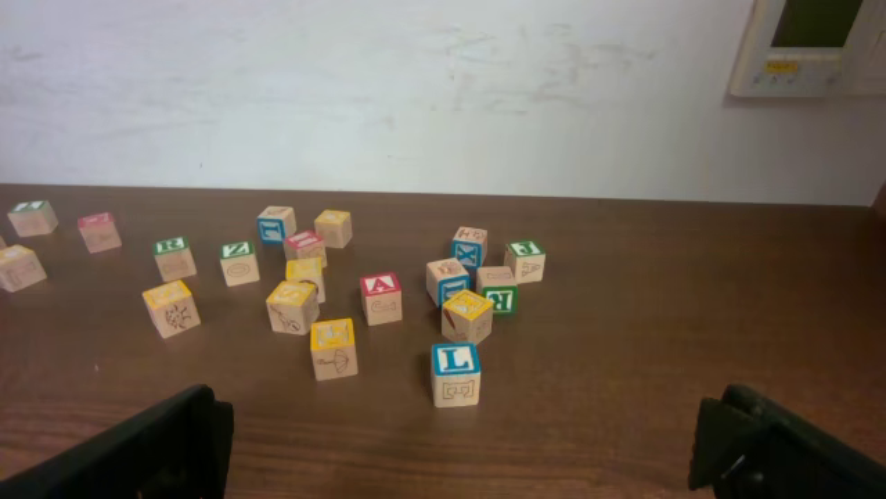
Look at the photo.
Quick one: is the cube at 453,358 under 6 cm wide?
yep
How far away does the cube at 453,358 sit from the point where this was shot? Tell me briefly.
Somewhere near 30.1 cm.
